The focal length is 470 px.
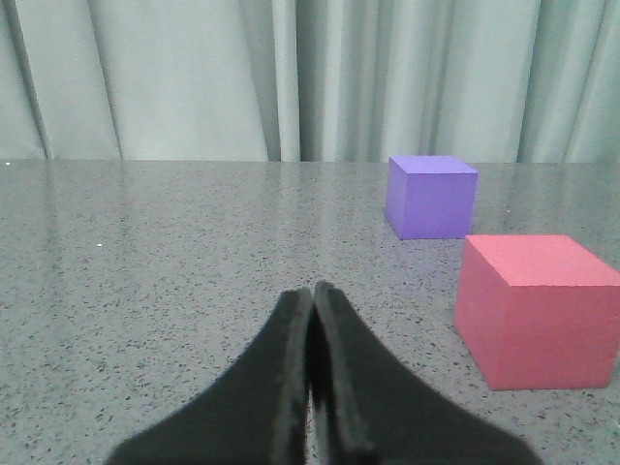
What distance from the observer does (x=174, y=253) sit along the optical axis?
37.5cm

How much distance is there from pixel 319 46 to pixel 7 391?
0.526 metres

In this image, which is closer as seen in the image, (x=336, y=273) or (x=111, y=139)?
(x=336, y=273)

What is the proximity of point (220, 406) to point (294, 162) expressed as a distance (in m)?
0.593

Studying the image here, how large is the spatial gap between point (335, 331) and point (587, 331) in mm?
186

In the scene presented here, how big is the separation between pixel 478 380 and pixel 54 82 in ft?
1.944

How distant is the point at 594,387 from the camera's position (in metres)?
0.238

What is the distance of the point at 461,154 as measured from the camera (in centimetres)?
68.3

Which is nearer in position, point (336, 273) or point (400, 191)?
point (336, 273)

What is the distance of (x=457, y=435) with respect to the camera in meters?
0.060

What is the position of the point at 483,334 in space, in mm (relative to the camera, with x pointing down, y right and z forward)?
(64, 89, 246)

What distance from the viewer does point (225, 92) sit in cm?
62.2

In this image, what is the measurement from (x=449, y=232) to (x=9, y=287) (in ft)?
1.099

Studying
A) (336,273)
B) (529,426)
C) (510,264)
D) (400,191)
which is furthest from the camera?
(400,191)

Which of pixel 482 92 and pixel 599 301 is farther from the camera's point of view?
pixel 482 92

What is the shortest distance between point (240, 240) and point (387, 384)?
1.092 ft

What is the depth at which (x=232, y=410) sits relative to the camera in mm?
66

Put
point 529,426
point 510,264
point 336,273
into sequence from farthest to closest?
1. point 336,273
2. point 510,264
3. point 529,426

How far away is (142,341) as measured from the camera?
0.268 m

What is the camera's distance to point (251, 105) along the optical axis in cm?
63.1

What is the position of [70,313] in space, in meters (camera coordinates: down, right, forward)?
(0.063, -0.147, 0.293)

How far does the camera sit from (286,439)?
61 mm

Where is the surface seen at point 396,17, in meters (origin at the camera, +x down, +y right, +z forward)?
(-0.248, 0.110, 0.614)
